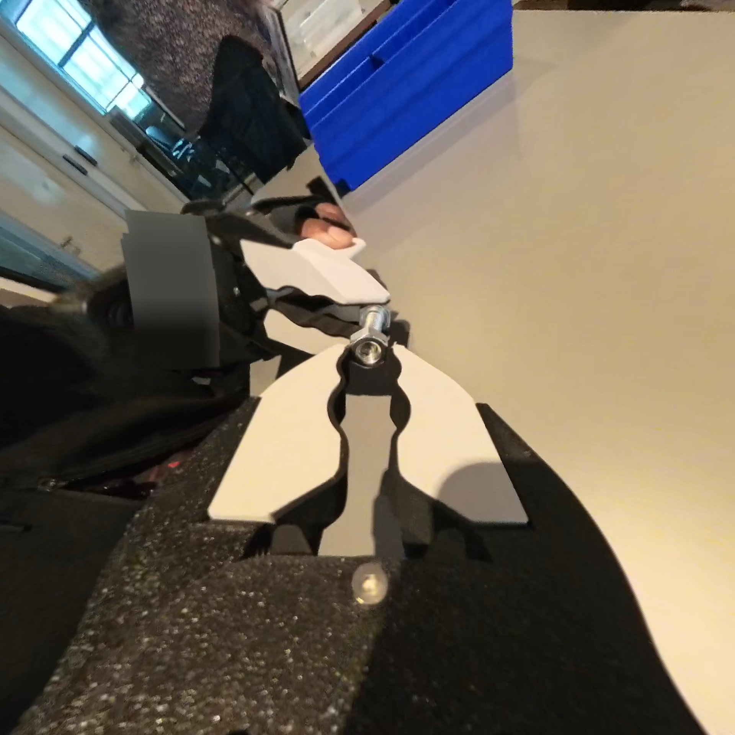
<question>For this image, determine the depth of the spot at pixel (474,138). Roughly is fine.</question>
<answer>38cm.</answer>
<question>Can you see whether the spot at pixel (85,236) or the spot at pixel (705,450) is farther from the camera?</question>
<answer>The spot at pixel (85,236).</answer>
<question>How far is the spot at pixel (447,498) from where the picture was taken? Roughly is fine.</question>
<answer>7cm.</answer>
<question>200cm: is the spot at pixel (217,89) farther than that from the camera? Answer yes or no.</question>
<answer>No.</answer>
